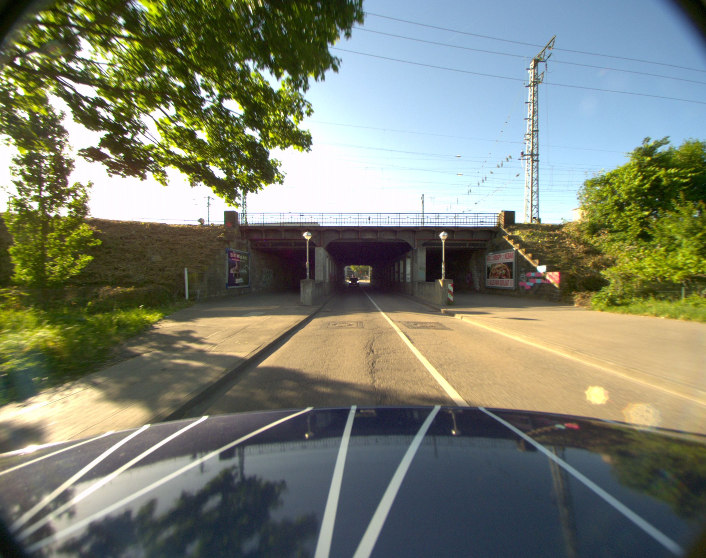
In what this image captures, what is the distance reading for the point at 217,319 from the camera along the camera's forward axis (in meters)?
9.36

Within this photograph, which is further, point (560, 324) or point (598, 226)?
point (598, 226)

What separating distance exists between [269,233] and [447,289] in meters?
14.8

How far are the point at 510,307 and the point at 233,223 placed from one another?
19676 millimetres

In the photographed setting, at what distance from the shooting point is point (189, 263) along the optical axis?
14903mm

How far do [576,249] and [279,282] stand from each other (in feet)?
86.8

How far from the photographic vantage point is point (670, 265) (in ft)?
35.6

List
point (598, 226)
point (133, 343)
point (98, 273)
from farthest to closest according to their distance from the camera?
point (598, 226) → point (98, 273) → point (133, 343)

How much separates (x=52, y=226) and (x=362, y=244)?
16740 millimetres

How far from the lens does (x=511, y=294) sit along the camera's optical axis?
58.6ft

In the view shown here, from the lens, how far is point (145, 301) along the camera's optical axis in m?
10.7

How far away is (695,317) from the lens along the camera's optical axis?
7.70 meters

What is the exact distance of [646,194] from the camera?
14.6 m

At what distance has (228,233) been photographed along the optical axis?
1854cm

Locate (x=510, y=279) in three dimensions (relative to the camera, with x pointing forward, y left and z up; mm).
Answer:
(17698, -11173, 145)

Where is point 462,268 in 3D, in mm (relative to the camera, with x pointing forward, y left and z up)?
(25850, -11221, 1407)

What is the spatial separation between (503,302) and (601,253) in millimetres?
6448

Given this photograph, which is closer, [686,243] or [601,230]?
[686,243]

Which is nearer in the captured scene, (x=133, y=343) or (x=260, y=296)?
(x=133, y=343)

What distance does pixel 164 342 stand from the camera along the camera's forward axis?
6.23m

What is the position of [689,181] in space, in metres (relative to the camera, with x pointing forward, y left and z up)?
(14.61, -19.76, 5.87)

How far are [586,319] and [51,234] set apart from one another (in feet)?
63.6

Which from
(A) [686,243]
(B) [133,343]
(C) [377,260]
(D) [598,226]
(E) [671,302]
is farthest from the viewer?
(C) [377,260]
